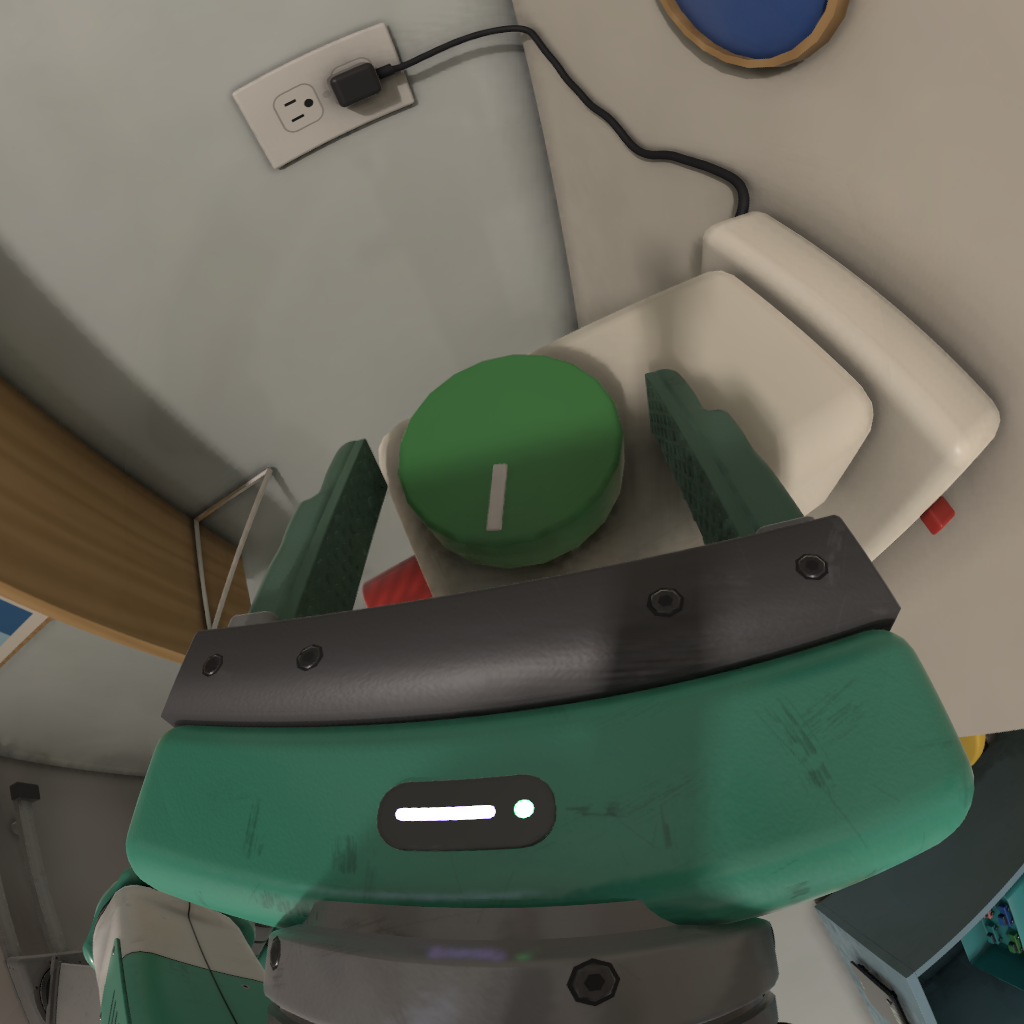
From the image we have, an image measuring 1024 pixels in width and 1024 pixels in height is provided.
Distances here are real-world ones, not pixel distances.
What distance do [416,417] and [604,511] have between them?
6.5 centimetres

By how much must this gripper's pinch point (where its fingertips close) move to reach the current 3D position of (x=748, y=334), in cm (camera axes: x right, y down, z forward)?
(9.1, -4.2, 1.4)

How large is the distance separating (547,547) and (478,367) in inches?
2.55

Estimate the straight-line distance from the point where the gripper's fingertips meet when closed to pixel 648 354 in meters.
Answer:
0.063

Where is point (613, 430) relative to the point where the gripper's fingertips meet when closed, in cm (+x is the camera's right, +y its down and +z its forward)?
(2.9, 0.2, -1.7)

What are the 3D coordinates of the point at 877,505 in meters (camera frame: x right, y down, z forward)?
(0.161, -0.003, 0.177)

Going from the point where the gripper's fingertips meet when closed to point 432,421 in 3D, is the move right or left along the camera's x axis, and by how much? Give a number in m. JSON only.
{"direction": "left", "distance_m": 0.023}

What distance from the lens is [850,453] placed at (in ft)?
0.502

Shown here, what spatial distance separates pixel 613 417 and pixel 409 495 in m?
0.062

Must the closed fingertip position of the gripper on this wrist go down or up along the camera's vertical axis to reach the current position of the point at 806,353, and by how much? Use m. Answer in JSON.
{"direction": "up", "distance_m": 0.034}

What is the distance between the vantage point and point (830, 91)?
0.117 meters

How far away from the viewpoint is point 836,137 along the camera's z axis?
0.132 meters

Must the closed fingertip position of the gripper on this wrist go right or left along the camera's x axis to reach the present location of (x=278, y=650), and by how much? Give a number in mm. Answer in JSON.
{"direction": "left", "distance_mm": 35}

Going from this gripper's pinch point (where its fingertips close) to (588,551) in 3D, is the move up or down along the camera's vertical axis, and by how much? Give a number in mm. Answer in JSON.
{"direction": "down", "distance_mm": 36}

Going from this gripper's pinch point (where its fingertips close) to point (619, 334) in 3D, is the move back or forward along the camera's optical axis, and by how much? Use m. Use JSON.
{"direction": "forward", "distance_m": 0.026}

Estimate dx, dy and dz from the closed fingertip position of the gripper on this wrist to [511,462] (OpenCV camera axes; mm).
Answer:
(1, 11, -14)

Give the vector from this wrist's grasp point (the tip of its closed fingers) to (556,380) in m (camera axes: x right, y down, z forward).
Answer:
(0.015, -0.015, -0.004)

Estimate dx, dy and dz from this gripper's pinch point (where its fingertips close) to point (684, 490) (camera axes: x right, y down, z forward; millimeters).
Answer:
(44, 20, -32)

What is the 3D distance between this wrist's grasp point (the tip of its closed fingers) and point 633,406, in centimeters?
4.4

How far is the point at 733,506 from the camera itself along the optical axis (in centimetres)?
8.7
